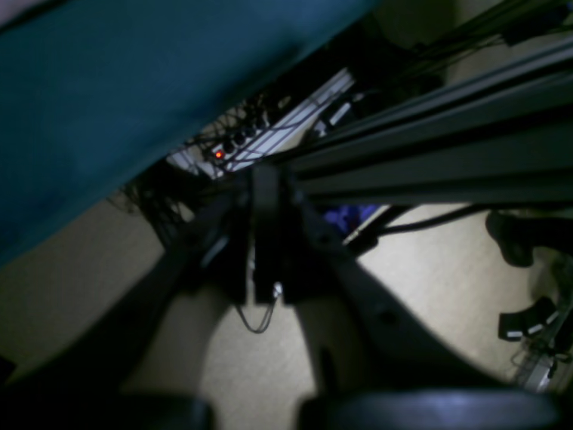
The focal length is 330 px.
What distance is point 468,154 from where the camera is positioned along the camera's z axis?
191 millimetres

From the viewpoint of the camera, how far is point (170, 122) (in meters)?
0.204

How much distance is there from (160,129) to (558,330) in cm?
214.2

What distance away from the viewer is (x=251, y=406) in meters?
1.017

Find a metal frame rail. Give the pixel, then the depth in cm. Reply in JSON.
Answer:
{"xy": [474, 138], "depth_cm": 18.5}

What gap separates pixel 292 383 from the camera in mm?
1074

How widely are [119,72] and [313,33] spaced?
0.478 ft

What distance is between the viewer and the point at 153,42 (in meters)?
0.196

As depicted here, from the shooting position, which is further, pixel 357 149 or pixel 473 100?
pixel 357 149

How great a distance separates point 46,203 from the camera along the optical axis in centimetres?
17.7

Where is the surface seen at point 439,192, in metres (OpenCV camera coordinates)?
(0.100, -0.015, 0.219)

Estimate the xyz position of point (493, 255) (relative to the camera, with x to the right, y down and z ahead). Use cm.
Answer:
(93.8, 18.4, 153.0)

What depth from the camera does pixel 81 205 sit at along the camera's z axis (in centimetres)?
19.2

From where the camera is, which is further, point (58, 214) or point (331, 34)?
point (331, 34)

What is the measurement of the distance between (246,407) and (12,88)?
1081 mm

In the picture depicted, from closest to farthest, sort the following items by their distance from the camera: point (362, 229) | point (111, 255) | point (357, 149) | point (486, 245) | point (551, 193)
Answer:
point (551, 193), point (357, 149), point (362, 229), point (111, 255), point (486, 245)

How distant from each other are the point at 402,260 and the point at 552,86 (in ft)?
4.055

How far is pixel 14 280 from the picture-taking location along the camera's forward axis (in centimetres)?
84.8

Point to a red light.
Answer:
(219,154)
